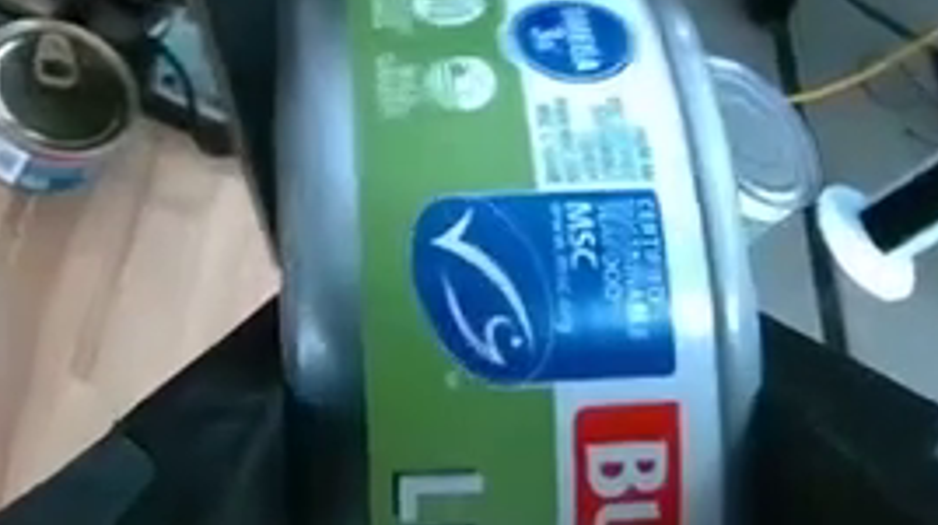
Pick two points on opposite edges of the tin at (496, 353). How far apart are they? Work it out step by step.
Actual size ≈ 3.5 cm
Opposite edges: (289, 361), (757, 343)
Apparent size = √((757 - 289)² + (361 - 343)²) = 468 px
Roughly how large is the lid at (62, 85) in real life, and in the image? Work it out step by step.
Actual size ≈ 7.6 cm
Opposite edges: (2, 45), (124, 127)
Apparent size = √((124 - 2)² + (127 - 45)²) = 147 px
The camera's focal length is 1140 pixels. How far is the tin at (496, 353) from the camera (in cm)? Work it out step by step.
Distance = focal length · actual size / apparent size = 1140 · 3.5 / 468 = 8.5 cm
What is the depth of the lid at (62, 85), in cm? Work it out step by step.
Distance = focal length · actual size / apparent size = 1140 · 7.6 / 147 = 58.9 cm
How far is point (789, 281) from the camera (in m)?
2.426
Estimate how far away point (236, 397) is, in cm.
7.9
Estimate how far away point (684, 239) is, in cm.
8.7
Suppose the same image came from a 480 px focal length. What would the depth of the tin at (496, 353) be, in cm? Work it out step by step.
Distance = focal length · actual size / apparent size = 480 · 3.5 / 468 = 3.6 cm
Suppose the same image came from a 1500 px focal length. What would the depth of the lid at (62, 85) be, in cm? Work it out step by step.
Distance = focal length · actual size / apparent size = 1500 · 7.6 / 147 = 77.6 cm
